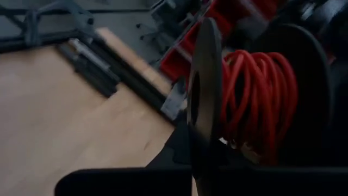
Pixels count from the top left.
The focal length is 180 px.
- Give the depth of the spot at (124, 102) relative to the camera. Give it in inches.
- approx. 16.5 in
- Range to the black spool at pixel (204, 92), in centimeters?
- approx. 8.5 cm
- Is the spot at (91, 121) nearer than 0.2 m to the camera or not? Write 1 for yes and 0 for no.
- 0
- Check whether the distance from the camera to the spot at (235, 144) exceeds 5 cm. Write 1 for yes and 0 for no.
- 1
